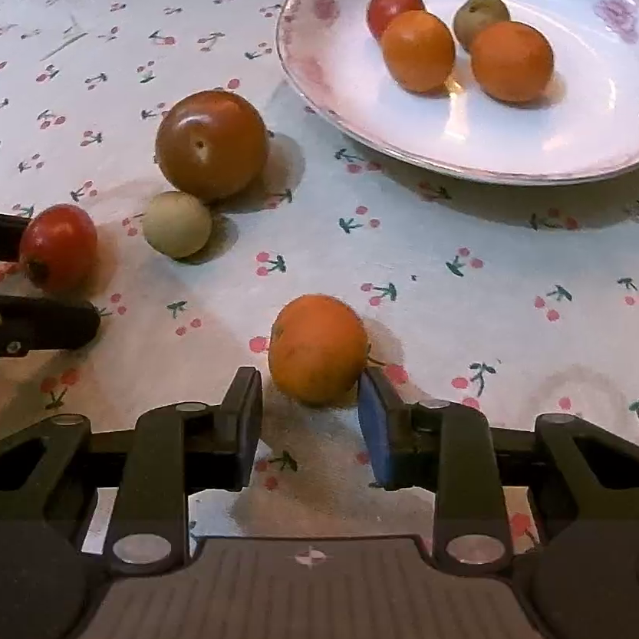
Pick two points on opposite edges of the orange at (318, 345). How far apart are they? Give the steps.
Physical span: about 2.8 cm
Edge pixels: (290, 397), (343, 302)
Span in pixels = sqrt((343 - 290)^2 + (397 - 302)^2) = 109 px
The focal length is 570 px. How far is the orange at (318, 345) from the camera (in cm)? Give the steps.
Depth = focal length * physical span / span in pixels = 570 * 2.8 / 109 = 14.6 cm
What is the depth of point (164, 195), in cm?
19.9
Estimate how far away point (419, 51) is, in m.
0.222
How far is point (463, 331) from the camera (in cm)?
18.0
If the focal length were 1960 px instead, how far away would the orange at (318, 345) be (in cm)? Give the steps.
Depth = focal length * physical span / span in pixels = 1960 * 2.8 / 109 = 50.3 cm
